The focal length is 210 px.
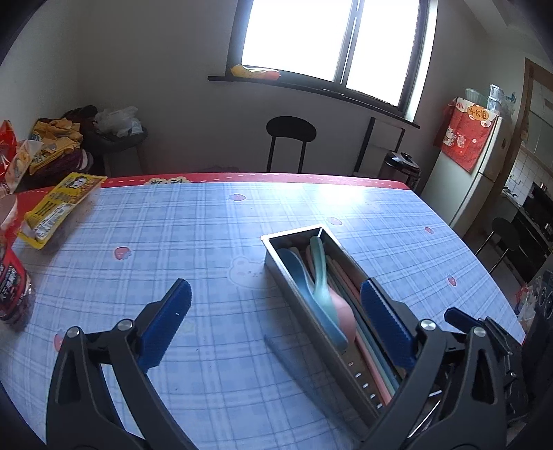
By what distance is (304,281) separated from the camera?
0.232 metres

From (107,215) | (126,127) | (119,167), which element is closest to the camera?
(107,215)

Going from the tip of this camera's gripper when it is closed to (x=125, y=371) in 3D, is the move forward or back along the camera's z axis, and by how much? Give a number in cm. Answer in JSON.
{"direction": "back", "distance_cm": 9.1}

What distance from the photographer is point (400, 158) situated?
3.759 ft

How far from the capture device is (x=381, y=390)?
15.1cm

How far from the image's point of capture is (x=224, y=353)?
0.175 metres

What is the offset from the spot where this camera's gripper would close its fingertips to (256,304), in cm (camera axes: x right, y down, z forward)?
(-2.3, 5.8, 9.7)

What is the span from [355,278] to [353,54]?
1.434 metres

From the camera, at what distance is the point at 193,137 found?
0.998 m

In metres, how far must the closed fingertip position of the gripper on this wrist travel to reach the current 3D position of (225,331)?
0.114

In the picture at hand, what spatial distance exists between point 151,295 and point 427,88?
6.526 ft

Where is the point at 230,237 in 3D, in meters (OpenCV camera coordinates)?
(-0.067, 0.023, 0.303)

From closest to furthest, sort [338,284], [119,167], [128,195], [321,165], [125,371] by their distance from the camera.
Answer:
[125,371] < [338,284] < [128,195] < [119,167] < [321,165]

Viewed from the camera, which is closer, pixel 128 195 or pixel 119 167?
pixel 128 195

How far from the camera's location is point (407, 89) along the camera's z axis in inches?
48.67

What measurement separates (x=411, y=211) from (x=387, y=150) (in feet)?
3.864

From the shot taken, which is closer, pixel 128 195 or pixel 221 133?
pixel 128 195

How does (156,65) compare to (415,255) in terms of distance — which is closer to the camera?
(415,255)

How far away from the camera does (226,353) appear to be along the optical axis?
0.176m

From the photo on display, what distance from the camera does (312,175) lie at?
1.699ft

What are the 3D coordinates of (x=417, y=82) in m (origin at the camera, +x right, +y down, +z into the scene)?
(1.134, -1.124, 1.146)

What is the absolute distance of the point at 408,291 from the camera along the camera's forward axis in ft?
0.883

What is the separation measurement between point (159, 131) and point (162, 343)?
1.142 m

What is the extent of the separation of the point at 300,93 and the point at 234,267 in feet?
3.563

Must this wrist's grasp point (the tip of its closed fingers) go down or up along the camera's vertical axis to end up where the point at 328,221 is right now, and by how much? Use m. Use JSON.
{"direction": "up", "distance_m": 0.037}

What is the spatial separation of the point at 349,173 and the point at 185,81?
122.5cm

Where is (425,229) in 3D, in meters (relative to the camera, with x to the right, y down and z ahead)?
(0.360, 0.018, 0.423)
